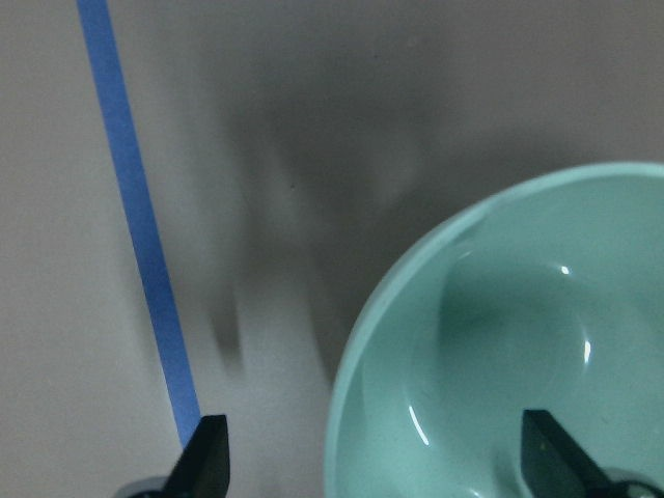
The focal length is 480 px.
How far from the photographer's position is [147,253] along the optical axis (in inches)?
7.01

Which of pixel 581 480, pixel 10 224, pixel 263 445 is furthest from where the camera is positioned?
pixel 263 445

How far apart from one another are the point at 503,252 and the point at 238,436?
12.5 centimetres

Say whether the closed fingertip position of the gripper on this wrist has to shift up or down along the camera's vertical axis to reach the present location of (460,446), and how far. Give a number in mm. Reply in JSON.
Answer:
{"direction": "down", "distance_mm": 20}

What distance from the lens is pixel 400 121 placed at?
0.180 m

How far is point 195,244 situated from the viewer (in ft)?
0.588

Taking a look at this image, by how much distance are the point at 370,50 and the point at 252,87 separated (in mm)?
45

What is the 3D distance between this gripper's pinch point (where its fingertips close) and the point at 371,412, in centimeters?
0.6

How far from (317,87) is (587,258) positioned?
11.5 cm

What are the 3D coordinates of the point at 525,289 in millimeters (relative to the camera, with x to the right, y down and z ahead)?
(73, 15, 185)

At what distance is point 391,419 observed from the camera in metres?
0.176

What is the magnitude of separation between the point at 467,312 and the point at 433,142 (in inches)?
2.61

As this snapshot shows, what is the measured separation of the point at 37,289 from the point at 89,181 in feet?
0.147

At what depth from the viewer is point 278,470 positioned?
0.636 ft

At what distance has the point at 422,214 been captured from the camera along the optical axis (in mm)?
186

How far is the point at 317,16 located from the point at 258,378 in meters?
0.137

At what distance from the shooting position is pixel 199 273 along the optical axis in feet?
0.593

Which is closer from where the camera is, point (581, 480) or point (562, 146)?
point (581, 480)

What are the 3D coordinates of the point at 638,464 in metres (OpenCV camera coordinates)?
(0.115, 0.081, 0.182)

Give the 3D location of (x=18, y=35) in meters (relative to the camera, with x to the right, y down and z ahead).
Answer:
(-0.108, -0.074, 0.163)

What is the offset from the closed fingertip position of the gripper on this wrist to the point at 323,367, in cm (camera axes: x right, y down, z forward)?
(-1.7, -1.1, 3.0)

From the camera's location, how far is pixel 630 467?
18.3 cm

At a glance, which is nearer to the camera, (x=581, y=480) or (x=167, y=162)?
(x=581, y=480)

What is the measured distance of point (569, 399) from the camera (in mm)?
192

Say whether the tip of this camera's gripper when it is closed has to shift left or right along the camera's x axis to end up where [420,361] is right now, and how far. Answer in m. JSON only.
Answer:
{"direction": "right", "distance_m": 0.021}

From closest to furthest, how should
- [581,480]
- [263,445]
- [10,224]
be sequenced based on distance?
[581,480] → [10,224] → [263,445]

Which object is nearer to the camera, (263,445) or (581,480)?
(581,480)
